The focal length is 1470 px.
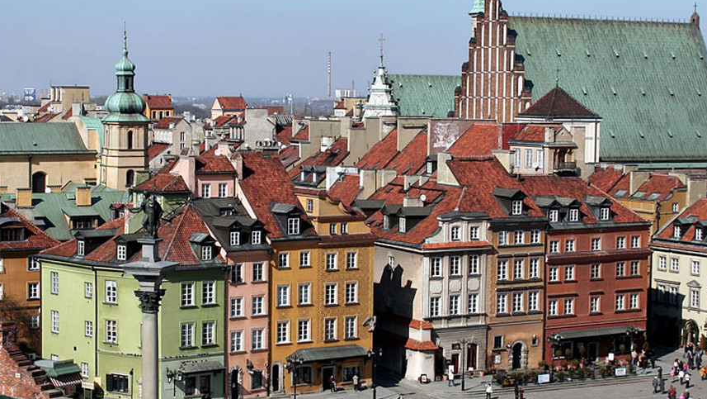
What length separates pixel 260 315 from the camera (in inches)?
2932

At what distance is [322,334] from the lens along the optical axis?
76.3m

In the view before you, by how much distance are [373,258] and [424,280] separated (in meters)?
2.98

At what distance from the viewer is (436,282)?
259 ft

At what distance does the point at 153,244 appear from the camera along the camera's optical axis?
4164 centimetres

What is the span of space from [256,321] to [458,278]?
11997 millimetres

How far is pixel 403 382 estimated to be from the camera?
259 ft

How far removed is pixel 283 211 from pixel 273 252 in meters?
2.22

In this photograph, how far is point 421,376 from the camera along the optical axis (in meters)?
78.6

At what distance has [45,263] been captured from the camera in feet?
252

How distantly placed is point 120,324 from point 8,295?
1101cm

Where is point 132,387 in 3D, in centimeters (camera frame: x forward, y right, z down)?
(7173, -1072, 909)

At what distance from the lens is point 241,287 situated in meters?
73.9

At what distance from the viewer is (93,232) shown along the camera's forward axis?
74912mm

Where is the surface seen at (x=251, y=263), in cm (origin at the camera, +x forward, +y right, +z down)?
(7428, -515, 320)

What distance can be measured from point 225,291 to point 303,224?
225 inches

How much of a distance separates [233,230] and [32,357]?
1215cm

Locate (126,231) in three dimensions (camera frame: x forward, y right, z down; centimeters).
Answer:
(7472, -1145, 163)
